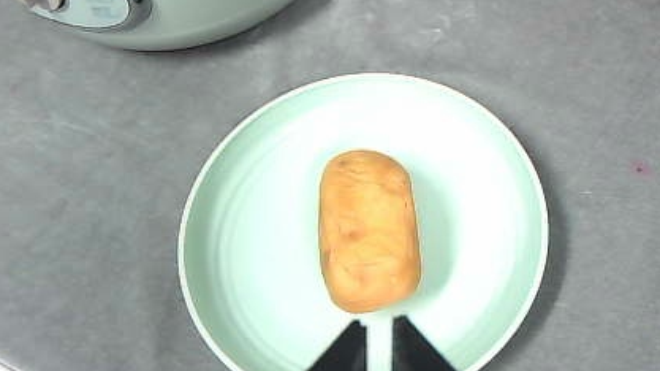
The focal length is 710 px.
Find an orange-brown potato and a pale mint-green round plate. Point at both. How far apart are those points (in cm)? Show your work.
Orange-brown potato: at (369, 244), depth ≈ 34.5 cm
Pale mint-green round plate: at (260, 308), depth ≈ 38.7 cm
Offset in the image plane ≈ 7.1 cm
Depth offset = 38.7 - 34.5 = 4.2 cm
Distance = √(offset in the image plane² + depth offset²) = √(7.1² + 4.2²) = 8.2 cm
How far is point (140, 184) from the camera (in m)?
0.44
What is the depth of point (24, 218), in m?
0.44
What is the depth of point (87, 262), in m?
0.42
